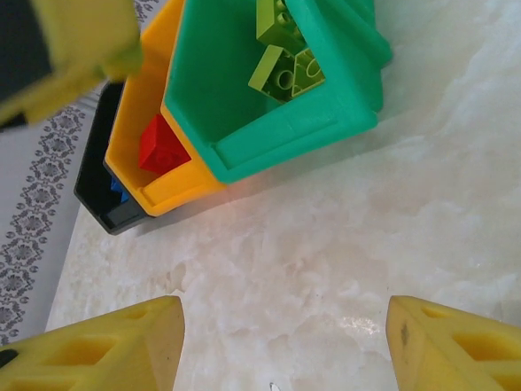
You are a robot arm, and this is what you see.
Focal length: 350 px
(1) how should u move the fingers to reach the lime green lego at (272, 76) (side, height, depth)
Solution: 0.3 inches to the left, 1.4 inches up and 6.7 inches forward
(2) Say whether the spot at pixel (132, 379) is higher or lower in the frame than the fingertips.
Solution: lower
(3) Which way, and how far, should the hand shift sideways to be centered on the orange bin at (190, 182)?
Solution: 2.8 inches to the left
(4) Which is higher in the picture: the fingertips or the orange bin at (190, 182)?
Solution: the orange bin at (190, 182)
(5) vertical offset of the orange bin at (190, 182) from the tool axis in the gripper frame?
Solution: 1.7 inches down
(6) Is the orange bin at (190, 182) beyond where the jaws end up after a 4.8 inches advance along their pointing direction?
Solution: yes
